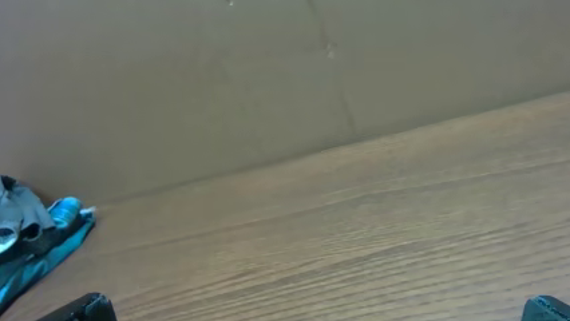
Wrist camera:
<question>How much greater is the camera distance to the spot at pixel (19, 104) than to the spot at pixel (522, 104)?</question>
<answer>The additional distance from the camera to the spot at pixel (19, 104), beyond the spot at pixel (522, 104), is 0.157m.</answer>
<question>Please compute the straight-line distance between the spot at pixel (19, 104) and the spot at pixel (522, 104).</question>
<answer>The spot at pixel (19, 104) and the spot at pixel (522, 104) sit about 0.763m from each other.</answer>
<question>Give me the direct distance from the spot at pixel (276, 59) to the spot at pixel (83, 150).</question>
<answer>The straight-line distance between the spot at pixel (276, 59) and the spot at pixel (83, 150) is 0.370m.</answer>
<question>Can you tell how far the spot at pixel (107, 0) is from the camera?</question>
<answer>From where the picture was taken, the spot at pixel (107, 0) is about 0.614m away.</answer>
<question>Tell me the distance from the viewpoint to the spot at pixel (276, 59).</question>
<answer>The camera sees the spot at pixel (276, 59) at a depth of 0.616m.</answer>
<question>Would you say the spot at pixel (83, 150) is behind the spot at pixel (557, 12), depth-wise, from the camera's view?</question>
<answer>yes</answer>
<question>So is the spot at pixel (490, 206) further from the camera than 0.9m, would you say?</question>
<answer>no</answer>
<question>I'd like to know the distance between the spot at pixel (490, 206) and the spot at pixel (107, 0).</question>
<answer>Taking depth into account, the spot at pixel (490, 206) and the spot at pixel (107, 0) are 0.556m apart.</answer>
